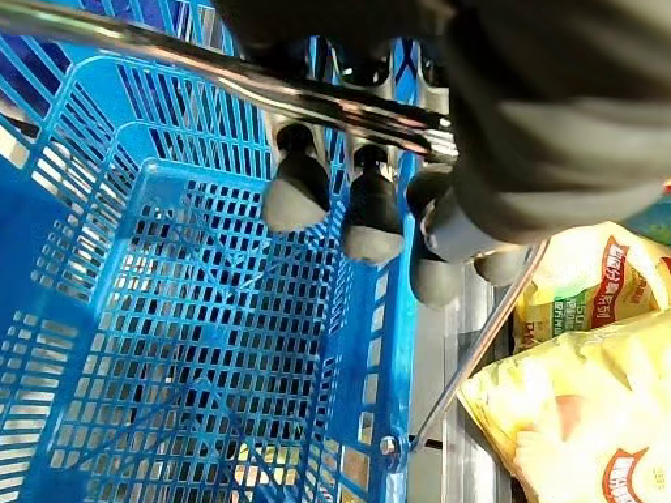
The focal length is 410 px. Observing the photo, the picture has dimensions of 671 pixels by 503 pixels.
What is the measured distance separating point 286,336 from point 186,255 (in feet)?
0.41

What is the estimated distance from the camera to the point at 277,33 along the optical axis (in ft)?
0.28

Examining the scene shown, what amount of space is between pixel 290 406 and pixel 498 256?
320 millimetres

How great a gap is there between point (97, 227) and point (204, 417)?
192mm

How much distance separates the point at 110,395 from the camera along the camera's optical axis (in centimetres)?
37.2

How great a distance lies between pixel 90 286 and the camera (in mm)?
381

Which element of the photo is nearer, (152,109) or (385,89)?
(385,89)

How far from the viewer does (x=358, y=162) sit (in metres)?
0.14

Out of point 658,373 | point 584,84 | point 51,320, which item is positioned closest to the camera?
point 584,84

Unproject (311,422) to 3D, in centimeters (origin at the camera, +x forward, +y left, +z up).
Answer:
(37.3, 2.2, -15.7)

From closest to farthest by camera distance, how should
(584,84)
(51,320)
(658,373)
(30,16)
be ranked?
1. (584,84)
2. (30,16)
3. (658,373)
4. (51,320)

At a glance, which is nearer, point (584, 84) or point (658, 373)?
point (584, 84)

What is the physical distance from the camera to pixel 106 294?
1.289 feet

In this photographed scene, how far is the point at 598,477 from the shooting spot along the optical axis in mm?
269

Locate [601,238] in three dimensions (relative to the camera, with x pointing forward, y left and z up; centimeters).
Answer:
(40.2, -27.6, 1.4)

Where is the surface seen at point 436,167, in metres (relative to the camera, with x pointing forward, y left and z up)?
(0.127, -0.032, 0.026)

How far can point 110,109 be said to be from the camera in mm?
354

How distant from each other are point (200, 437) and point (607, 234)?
17.49 inches

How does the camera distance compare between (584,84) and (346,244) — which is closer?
(584,84)

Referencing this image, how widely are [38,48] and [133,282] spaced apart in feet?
0.64

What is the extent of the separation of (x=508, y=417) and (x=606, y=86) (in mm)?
288

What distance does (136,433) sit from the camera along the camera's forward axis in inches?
14.46

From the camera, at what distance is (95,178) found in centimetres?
36.9
